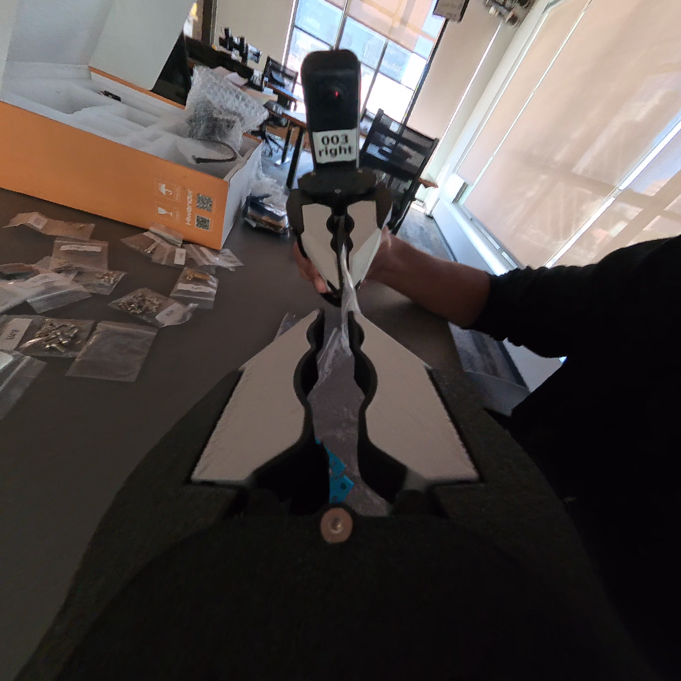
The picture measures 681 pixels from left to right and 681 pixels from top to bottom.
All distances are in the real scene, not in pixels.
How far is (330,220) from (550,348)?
0.360 m

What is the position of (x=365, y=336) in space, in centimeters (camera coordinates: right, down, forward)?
(1.0, -0.2, 11.3)

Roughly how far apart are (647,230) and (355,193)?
2229 millimetres

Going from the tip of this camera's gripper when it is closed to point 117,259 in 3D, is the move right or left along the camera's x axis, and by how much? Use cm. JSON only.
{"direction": "left", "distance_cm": 22.9}

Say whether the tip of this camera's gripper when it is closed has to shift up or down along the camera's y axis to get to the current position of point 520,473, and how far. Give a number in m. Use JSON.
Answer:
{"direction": "down", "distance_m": 0.044}

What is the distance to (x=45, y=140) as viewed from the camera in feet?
0.920

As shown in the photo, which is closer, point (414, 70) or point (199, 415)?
point (199, 415)

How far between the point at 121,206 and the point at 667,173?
8.334 feet

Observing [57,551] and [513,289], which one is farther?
[513,289]

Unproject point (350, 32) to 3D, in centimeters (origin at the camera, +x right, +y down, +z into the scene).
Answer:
(16.5, -486.8, 451.0)

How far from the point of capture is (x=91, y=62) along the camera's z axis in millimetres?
470

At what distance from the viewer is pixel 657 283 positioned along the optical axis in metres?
0.276

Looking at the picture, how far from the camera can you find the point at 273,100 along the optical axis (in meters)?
2.332

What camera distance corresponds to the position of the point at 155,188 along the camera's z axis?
31.7cm

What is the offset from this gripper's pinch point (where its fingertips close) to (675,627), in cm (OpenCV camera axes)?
(22.7, 20.9, 4.1)

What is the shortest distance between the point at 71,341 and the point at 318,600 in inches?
10.28

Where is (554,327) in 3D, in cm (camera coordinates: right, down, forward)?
(28.1, -1.7, 37.6)

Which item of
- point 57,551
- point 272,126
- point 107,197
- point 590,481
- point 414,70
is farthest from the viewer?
point 414,70

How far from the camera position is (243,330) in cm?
28.7

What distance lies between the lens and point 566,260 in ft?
6.740

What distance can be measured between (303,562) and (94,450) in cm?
18.9

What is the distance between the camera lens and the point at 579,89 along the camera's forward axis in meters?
2.503

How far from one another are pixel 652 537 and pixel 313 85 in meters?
0.428

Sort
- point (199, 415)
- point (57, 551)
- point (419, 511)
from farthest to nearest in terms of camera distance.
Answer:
point (57, 551) > point (199, 415) > point (419, 511)

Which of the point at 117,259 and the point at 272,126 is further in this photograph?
the point at 272,126

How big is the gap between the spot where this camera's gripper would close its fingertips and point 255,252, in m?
0.305

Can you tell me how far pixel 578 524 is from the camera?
26.8cm
